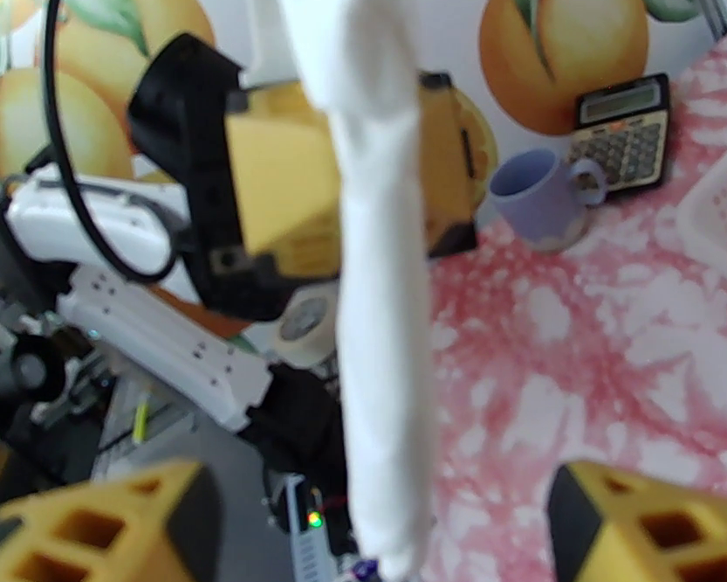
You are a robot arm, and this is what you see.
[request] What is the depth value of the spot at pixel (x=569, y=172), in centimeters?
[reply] roughly 57.7 centimeters
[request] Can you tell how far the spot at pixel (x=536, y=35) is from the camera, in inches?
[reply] roughly 27.7 inches
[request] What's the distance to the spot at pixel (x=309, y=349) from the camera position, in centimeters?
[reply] roughly 75.4 centimeters
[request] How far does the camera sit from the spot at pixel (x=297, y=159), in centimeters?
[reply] roughly 12.3 centimeters
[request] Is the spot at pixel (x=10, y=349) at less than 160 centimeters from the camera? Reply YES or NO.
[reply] YES
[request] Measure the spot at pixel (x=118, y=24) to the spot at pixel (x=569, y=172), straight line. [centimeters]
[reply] roughly 56.3 centimeters
